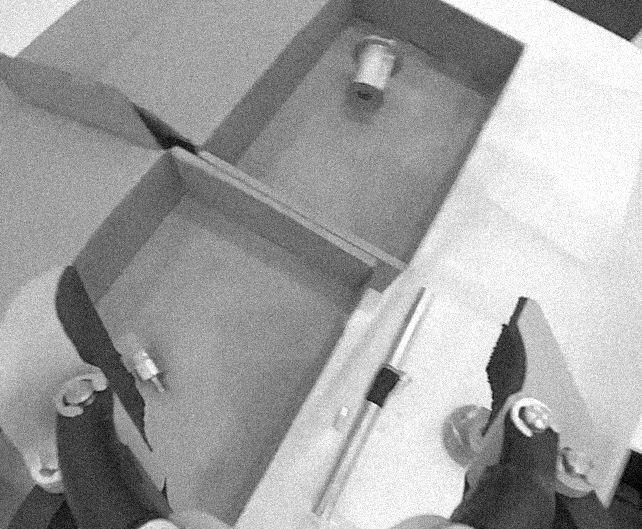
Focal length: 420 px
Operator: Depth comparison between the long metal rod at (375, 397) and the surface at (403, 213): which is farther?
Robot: The more distant is the surface at (403, 213).
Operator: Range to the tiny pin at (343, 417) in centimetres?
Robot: It's about 36.2 centimetres away.
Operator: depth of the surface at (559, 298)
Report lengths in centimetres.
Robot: Depth: 43.1 centimetres.
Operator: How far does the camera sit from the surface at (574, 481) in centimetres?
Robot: The depth is 8.4 centimetres.
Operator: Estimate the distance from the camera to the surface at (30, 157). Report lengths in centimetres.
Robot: It's about 37.9 centimetres away.
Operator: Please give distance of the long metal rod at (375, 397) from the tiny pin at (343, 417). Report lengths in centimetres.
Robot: Estimated: 3.4 centimetres.
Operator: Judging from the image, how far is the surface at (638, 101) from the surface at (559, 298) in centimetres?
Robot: Roughly 33.4 centimetres.
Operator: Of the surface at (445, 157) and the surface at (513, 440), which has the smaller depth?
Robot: That's the surface at (513, 440).
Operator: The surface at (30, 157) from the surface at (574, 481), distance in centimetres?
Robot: I'd say 46.7 centimetres.
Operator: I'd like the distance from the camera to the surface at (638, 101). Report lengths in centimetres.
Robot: The depth is 55.4 centimetres.
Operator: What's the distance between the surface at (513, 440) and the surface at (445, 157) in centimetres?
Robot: Estimated: 43.6 centimetres.
